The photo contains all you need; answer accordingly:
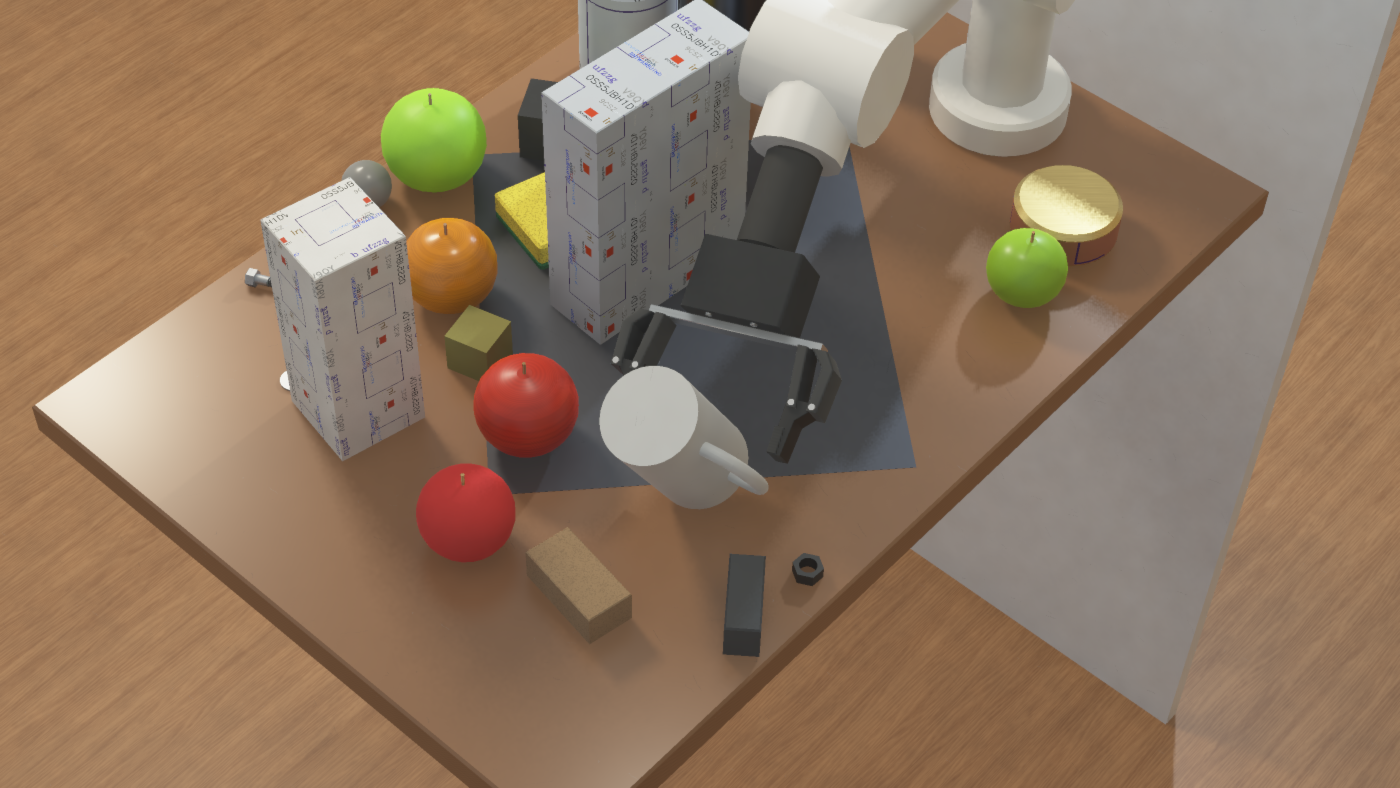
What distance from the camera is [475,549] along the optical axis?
1.56 meters

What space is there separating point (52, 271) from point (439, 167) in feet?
4.56

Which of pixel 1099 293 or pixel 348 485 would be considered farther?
pixel 1099 293

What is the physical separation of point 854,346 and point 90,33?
1.94 meters

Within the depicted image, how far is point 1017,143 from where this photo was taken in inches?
73.09

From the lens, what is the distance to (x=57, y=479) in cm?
278.7

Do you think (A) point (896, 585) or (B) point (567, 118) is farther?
(A) point (896, 585)

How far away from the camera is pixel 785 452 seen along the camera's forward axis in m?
1.54

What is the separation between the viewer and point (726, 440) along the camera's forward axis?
156.4 cm

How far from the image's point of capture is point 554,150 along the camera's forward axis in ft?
5.32

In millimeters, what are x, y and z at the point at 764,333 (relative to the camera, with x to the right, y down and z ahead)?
(44, -41, 1564)

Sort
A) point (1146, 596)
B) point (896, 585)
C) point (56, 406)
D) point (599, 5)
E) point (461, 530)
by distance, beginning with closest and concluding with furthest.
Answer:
point (461, 530)
point (56, 406)
point (599, 5)
point (1146, 596)
point (896, 585)

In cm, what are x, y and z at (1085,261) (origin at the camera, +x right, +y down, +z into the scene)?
(29.9, -10.3, 178.5)

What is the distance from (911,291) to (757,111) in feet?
0.77

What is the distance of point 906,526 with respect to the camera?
5.316ft

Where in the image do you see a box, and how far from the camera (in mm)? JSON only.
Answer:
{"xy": [644, 166], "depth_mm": 1631}

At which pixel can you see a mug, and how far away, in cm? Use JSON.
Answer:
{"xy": [676, 439], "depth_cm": 150.8}

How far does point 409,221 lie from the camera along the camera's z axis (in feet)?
5.94

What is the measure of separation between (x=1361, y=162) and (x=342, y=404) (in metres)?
2.01
